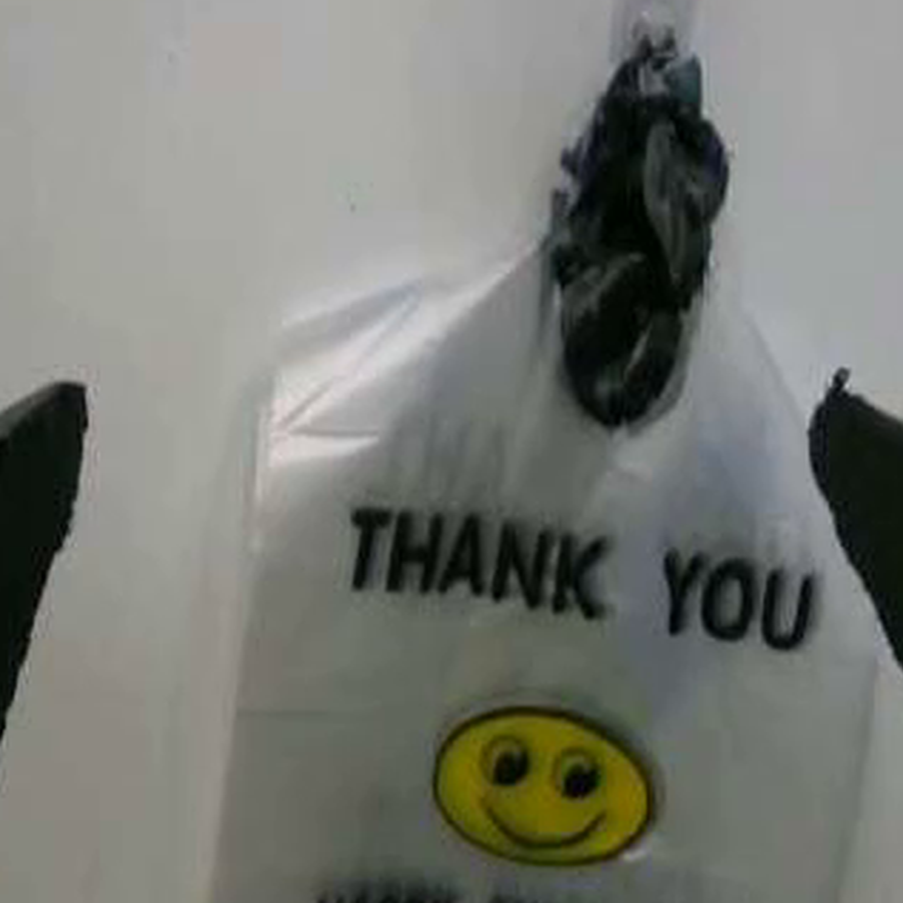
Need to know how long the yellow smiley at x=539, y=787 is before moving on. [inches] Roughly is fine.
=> 4 in
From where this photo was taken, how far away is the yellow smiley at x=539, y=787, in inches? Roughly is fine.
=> 18 in
